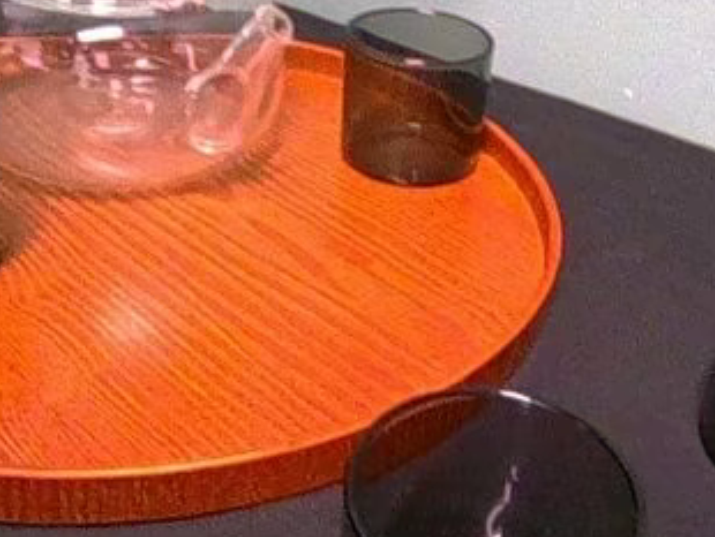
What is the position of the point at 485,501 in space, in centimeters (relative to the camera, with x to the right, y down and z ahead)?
(3.5, 6.3, 24.0)

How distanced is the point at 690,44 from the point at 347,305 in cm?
27.0

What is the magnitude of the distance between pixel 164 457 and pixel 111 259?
0.364 feet

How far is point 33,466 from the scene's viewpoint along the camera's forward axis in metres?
0.264

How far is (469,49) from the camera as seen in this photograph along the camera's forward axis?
0.427 meters

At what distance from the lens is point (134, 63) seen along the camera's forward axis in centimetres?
36.4

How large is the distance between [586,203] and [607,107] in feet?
0.418

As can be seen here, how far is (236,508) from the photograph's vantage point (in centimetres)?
25.7

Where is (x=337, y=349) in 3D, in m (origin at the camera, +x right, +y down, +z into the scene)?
(-0.006, 0.028, 0.317)

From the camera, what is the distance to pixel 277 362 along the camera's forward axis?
0.309 meters

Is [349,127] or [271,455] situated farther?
[349,127]

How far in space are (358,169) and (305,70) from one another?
115 mm

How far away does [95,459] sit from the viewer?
0.877 feet

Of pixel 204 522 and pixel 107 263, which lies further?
pixel 107 263

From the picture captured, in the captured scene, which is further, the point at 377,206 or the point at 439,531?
the point at 377,206

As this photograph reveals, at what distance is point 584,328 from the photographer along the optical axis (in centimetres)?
34.2

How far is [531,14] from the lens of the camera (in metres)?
0.538

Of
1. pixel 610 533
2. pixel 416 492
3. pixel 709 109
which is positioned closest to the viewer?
pixel 610 533

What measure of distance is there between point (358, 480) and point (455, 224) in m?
0.206

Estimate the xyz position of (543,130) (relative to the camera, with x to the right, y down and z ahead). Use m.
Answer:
(0.101, -0.075, 0.495)

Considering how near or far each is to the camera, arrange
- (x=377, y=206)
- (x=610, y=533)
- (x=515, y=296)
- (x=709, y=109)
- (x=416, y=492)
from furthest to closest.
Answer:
(x=709, y=109), (x=377, y=206), (x=515, y=296), (x=416, y=492), (x=610, y=533)

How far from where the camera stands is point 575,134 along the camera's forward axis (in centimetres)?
49.2

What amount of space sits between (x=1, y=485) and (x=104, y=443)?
3.6cm
